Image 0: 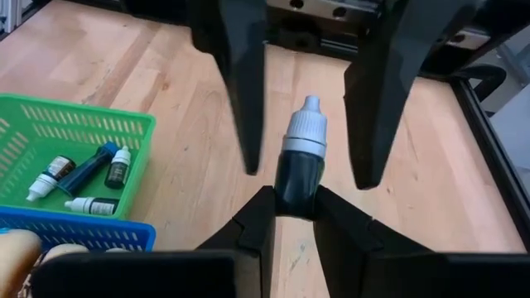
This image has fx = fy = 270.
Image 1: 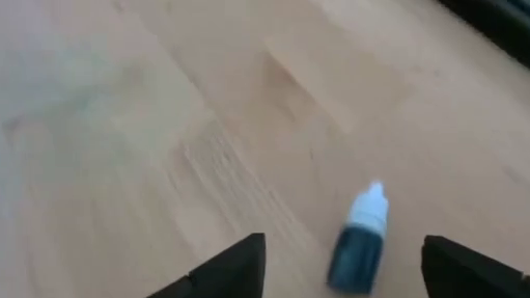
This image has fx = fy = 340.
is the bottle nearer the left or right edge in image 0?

left

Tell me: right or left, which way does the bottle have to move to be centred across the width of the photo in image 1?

left

